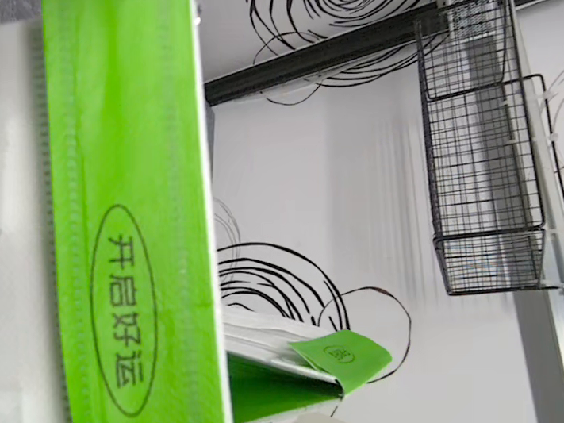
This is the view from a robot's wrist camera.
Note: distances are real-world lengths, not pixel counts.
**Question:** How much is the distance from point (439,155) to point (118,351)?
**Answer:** 0.74 m

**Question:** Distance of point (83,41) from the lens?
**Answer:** 0.10 m

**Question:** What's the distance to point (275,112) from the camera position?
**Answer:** 0.94 m

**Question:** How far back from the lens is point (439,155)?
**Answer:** 0.79 m

